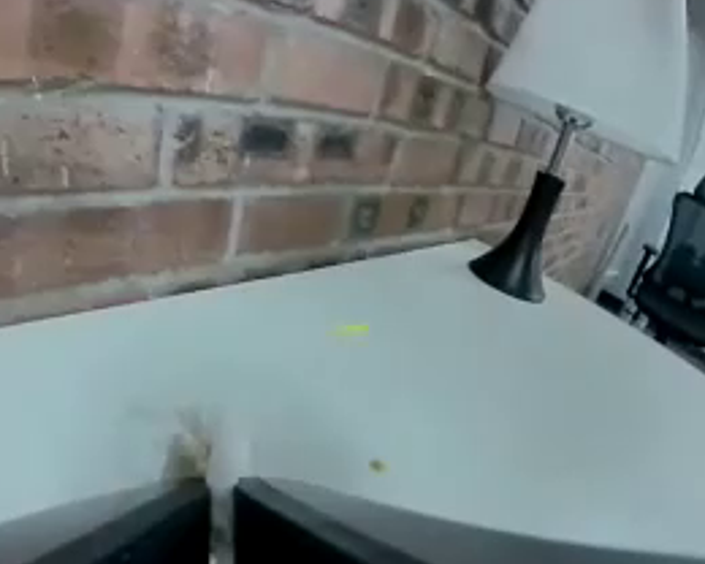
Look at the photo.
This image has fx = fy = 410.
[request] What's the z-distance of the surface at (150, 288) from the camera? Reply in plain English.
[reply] Estimated at 25.6 centimetres.
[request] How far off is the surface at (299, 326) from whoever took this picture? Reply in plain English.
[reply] About 29.0 centimetres.
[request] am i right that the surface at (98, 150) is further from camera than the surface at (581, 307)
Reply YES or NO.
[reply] NO.
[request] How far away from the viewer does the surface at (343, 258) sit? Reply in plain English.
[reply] About 41.8 centimetres.
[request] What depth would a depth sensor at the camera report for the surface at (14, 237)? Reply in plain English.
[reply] Looks like 16.7 centimetres.
